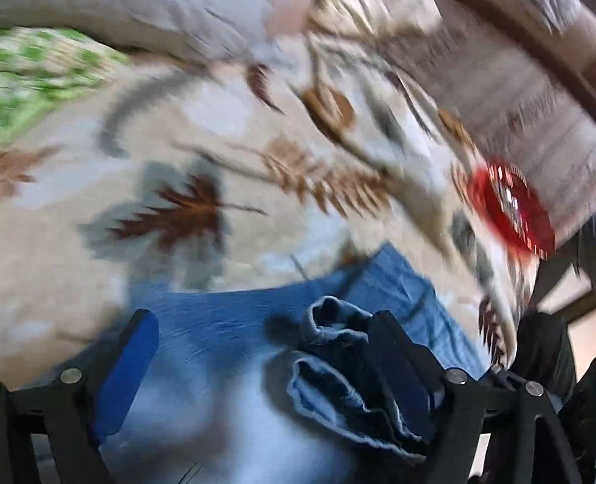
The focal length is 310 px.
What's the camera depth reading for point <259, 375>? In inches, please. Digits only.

6.5

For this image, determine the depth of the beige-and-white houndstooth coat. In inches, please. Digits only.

beige-and-white houndstooth coat not visible

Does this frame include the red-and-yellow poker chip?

no

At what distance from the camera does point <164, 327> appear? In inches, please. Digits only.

5.7

